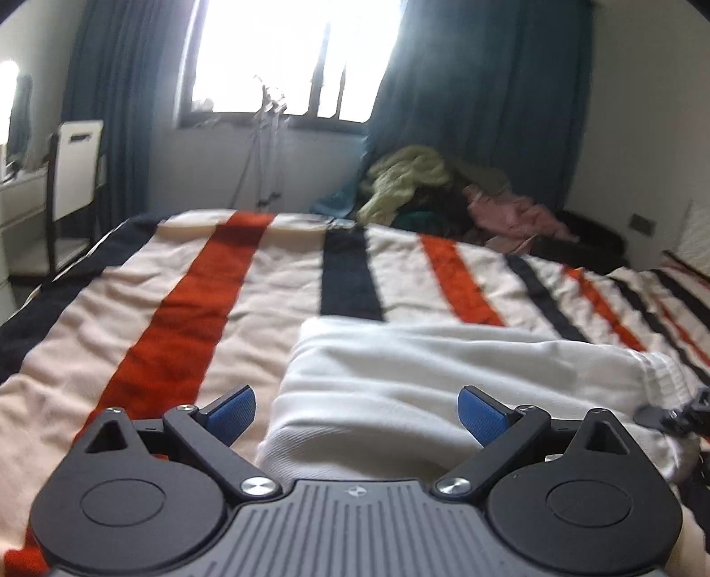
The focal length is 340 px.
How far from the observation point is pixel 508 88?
5.229 feet

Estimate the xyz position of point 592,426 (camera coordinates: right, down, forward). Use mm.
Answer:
(69, 39, 74)

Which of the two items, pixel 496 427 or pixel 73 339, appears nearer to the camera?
pixel 496 427

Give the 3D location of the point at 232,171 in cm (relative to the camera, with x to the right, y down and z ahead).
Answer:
(-66.3, -64.4, 168.1)

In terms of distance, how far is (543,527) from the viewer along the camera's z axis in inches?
1.65

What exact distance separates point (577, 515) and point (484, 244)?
1.447 m

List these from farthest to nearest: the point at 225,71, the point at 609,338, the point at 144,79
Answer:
the point at 225,71 → the point at 144,79 → the point at 609,338

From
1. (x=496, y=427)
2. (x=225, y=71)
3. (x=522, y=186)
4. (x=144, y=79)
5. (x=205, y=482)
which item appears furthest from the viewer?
(x=522, y=186)

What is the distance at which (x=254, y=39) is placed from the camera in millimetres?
1521

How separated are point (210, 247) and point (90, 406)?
0.376m

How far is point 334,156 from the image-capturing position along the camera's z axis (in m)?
1.733

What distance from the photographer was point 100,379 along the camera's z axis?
0.826 ft

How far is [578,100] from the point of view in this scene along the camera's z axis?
1.626 meters

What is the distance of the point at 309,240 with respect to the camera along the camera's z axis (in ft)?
2.141

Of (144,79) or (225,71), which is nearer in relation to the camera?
(144,79)

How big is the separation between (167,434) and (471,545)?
84 millimetres

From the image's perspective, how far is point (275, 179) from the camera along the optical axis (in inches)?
66.74

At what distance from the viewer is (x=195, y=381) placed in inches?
11.45

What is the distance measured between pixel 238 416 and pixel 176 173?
191.9 cm

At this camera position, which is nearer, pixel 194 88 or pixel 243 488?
pixel 243 488

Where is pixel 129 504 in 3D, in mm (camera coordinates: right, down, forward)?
(-45, 41, 45)

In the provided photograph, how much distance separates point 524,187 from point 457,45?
0.965 meters

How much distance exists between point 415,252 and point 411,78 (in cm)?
133.3
